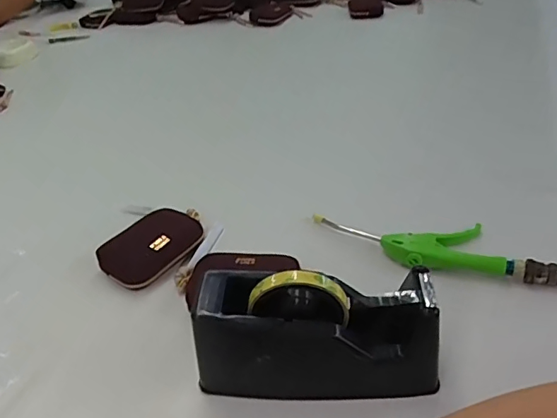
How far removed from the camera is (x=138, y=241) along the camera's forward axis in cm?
55.8

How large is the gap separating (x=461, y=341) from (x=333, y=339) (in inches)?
8.07

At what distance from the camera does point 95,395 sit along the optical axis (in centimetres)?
44.8

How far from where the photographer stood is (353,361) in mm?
405

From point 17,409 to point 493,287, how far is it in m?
0.462

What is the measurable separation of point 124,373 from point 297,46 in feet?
3.010

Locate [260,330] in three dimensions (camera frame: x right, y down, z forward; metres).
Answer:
(-0.014, 0.096, 0.399)

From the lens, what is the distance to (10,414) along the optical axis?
0.434m

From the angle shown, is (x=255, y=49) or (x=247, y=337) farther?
(x=255, y=49)

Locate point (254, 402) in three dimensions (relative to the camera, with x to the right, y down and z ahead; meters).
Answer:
(-0.021, 0.164, 0.431)

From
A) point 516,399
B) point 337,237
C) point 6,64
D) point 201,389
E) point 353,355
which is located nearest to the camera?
point 516,399

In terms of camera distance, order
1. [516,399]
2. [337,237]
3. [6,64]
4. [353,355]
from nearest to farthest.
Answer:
[516,399], [353,355], [337,237], [6,64]

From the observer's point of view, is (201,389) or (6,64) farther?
(6,64)

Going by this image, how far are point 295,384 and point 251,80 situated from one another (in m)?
0.983

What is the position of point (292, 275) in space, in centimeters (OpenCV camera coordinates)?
(1.1, 5.2, 39.9)

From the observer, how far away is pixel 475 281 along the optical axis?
1.723ft

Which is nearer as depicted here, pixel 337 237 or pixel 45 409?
pixel 45 409

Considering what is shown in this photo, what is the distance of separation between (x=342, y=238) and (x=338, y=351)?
0.679ft

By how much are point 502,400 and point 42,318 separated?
42.3cm

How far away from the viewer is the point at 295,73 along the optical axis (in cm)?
129.3

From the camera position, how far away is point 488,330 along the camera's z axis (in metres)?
0.523

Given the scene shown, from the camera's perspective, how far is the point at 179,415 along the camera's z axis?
1.415ft

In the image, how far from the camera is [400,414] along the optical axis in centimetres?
42.3
